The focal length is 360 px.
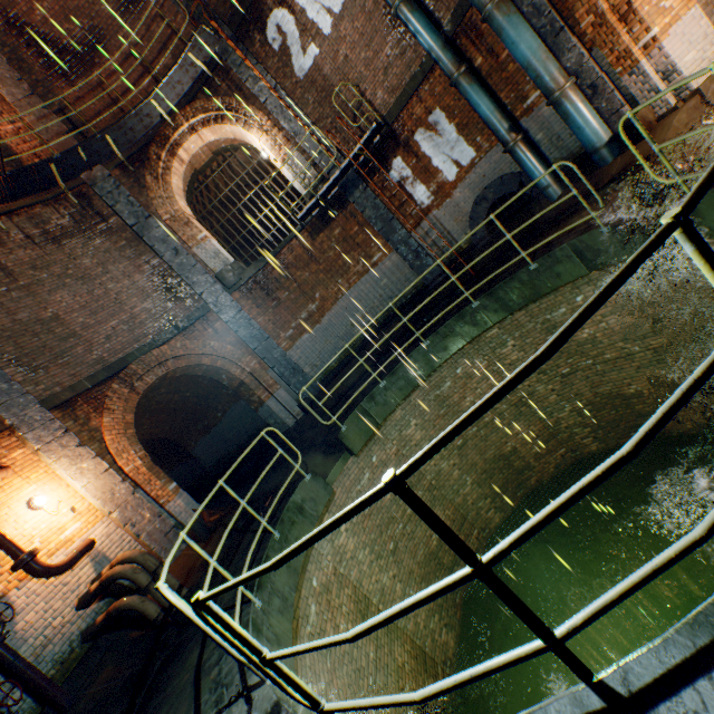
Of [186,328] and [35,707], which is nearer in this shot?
[35,707]

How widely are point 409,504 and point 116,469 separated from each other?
8989 mm

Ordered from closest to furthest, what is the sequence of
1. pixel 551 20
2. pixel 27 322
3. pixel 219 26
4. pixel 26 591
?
pixel 26 591 < pixel 551 20 < pixel 27 322 < pixel 219 26

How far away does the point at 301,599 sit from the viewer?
571cm

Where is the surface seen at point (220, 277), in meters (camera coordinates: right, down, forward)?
(-4.22, -2.46, 11.02)

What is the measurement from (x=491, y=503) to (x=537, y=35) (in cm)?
1055

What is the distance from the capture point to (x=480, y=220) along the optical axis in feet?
33.1

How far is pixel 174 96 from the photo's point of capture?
415 inches

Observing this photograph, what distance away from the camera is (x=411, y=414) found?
9.03m

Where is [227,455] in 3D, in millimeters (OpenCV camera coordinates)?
(-6246, 4745, 17156)

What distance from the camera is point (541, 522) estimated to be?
1.36 m

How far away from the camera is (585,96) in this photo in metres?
7.33

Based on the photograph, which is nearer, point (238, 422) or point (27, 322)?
point (27, 322)

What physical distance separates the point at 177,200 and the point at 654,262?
12.2 meters

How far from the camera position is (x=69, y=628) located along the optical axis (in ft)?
19.2

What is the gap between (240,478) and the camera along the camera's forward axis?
14.1 metres

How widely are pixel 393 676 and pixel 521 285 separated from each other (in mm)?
7541

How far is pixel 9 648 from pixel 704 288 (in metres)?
11.3

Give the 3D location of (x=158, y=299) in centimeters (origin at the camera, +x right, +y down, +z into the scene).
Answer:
(-581, -168, 1047)

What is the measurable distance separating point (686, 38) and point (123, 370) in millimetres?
13623

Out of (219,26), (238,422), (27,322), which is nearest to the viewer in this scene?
(27,322)

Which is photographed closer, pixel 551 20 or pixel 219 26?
pixel 551 20

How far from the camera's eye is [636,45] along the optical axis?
21.3ft
